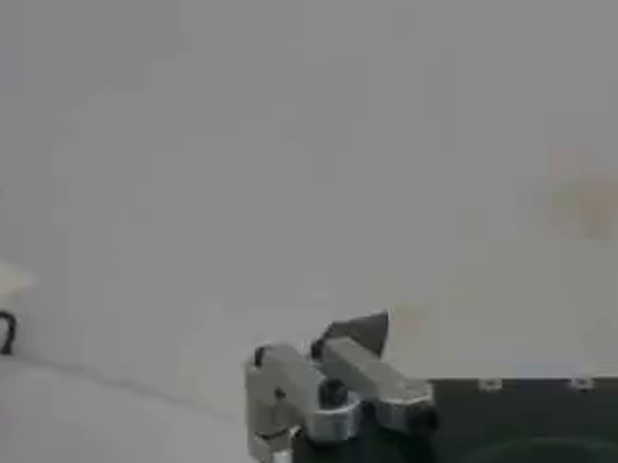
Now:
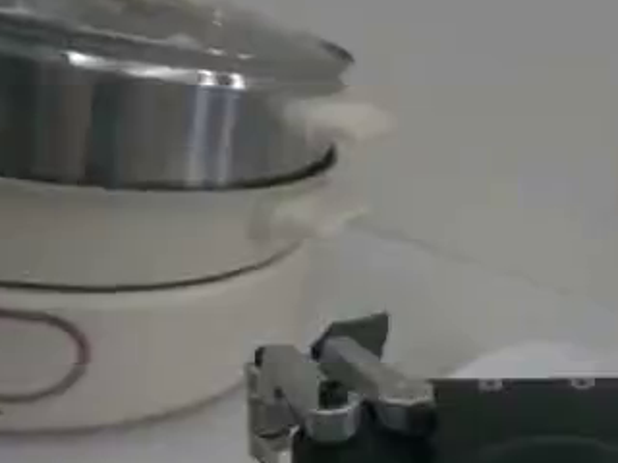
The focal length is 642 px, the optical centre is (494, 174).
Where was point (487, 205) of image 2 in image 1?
[215, 342]
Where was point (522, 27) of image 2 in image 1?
[261, 151]
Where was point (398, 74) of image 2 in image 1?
[118, 192]
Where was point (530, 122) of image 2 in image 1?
[266, 252]
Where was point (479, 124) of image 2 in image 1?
[210, 252]
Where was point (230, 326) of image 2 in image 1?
out of view
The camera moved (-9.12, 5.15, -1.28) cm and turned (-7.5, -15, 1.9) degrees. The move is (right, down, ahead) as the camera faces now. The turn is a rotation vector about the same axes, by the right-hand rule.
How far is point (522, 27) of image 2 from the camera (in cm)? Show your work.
Match in image 1: (261, 151)
Lens distortion: small
With the camera's turn undone = (261, 151) rotated by (7.5, 15, -1.9) degrees = (435, 74)
Shift in x = 435 - 522 = -87 px
Pixels from centre = 435 - 494 = -59 px
Depth = (focal length × move right - pixels from centre × move ahead) / shift = (642 × (-9.12) - (-59) × (-1.28)) / (-87) = (-5855.04 - 75.52) / (-87) = -5930.56 / (-87) = 68.2 cm
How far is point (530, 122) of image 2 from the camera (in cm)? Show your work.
Match in image 1: (266, 252)
Lens distortion: small
With the camera's turn undone = (266, 252) rotated by (7.5, 15, -1.9) degrees = (445, 170)
Shift in x = 445 - 530 = -85 px
Pixels from centre = 445 - 494 = -49 px
Depth = (focal length × move right - pixels from centre × move ahead) / shift = (642 × (-9.12) - (-49) × (-1.28)) / (-85) = (-5855.04 - 62.72) / (-85) = -5917.76 / (-85) = 69.6 cm
